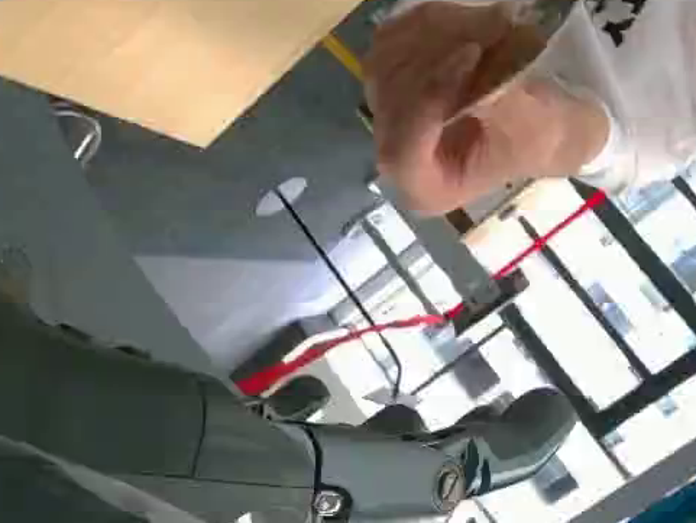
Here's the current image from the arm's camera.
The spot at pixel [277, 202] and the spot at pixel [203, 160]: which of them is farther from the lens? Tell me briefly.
That's the spot at pixel [277, 202].
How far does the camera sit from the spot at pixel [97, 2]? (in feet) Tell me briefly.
It's about 1.6 feet away.
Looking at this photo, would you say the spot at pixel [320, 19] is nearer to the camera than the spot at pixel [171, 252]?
yes
